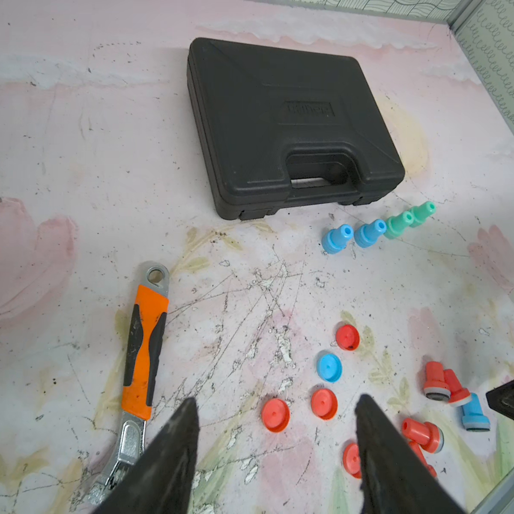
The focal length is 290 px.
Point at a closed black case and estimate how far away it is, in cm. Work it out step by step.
Location: (290, 124)
Endpoints: (285, 48), (306, 205)
Size in the image = √((306 - 285)² + (205 - 48)²) = 158 px
True size ≈ 18.6 cm
Depth = focal length × true size / size in the image = 290 × 18.6 / 158 = 34.1 cm
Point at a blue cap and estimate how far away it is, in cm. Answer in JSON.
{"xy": [330, 366], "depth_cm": 30.4}
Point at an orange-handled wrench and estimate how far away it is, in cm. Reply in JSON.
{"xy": [143, 351], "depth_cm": 24.1}
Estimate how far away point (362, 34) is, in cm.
54.7
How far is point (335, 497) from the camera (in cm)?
26.7
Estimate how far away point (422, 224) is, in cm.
42.7
